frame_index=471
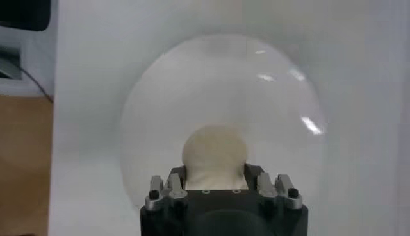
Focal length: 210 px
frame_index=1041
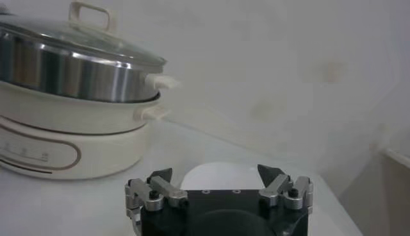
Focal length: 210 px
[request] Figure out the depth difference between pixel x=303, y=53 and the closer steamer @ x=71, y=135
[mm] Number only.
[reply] 311
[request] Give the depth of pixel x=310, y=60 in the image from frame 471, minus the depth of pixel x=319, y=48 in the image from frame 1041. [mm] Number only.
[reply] -262
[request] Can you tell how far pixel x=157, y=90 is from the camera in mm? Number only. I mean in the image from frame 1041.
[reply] 425
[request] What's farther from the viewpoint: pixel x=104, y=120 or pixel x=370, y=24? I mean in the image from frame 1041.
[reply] pixel x=370, y=24
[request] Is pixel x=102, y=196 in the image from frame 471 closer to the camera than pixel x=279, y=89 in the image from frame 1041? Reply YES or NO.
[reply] YES
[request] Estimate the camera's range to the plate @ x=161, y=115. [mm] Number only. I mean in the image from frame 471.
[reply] 300
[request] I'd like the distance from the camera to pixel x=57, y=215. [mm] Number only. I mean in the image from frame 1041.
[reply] 289
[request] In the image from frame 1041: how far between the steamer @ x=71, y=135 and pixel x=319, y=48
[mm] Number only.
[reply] 656
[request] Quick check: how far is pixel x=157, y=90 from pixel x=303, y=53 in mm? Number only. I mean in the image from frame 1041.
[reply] 456
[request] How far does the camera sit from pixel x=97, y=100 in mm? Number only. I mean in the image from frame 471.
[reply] 289
